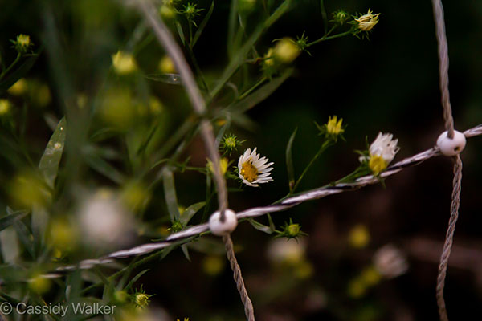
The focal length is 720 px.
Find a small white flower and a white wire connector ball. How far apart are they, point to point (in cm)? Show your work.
Small white flower: pixel (104, 219), depth ≈ 21.3 cm
White wire connector ball: pixel (451, 143), depth ≈ 25.5 cm
Difference across the image ≈ 11.7 cm
Depth difference = 25.5 - 21.3 = 4.2 cm
Distance = sqrt(difference across the image^2 + depth difference^2) = sqrt(11.7^2 + 4.2^2) = 12.4 cm
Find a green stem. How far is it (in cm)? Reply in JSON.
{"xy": [311, 164], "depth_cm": 26.0}
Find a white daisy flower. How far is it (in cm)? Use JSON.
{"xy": [381, 152], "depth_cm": 25.3}
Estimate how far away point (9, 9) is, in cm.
33.5
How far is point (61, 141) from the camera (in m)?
0.277
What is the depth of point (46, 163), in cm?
27.8
